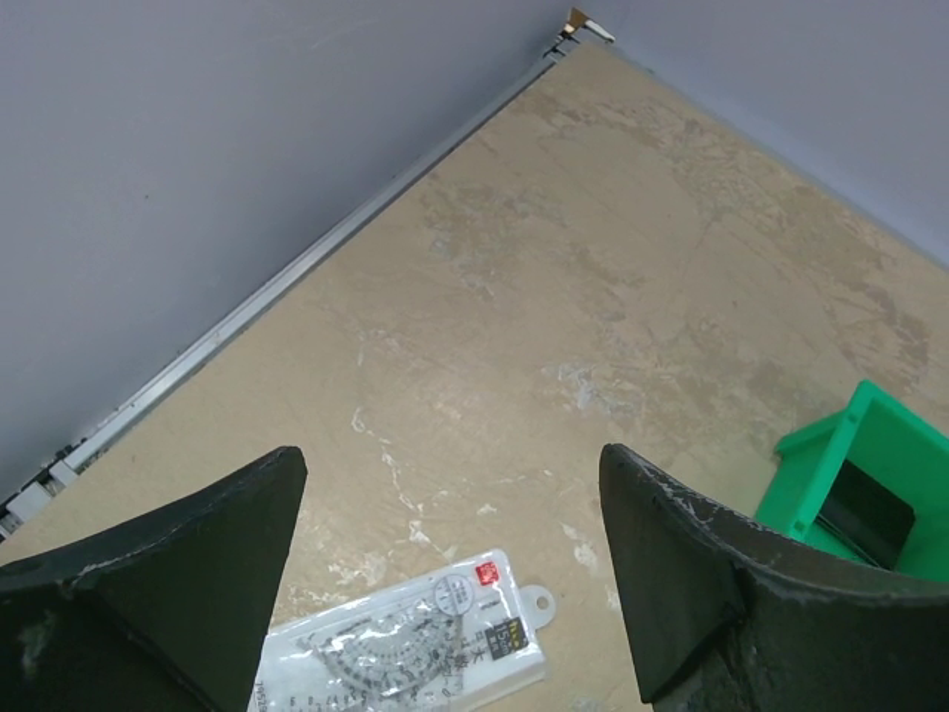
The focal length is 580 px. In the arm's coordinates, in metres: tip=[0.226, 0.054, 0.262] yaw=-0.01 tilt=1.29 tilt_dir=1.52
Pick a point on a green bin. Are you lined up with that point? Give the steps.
Green bin: at (875, 433)
Where the gripper would land, going straight down: (411, 567)
Error right in the picture ~ 0.320 m
Error up in the picture ~ 0.085 m
Picture right, in the arm's axes = (cos(yaw), sin(yaw)) = (cos(-0.01), sin(-0.01)) = (1.000, -0.010)
Picture up, in the arm's axes = (-sin(yaw), cos(yaw)) = (0.010, 1.000)
Move = error right * picture right + error up * picture up = 0.320 * (1.000, -0.010) + 0.085 * (0.010, 1.000) = (0.321, 0.082) m
Target = tip + move = (0.226, 0.054) + (0.321, 0.082) = (0.547, 0.136) m
Distance to move = sqrt(0.321**2 + 0.082**2) = 0.331 m
Lined up (within 0.02 m)? 0.331 >= 0.02, so no
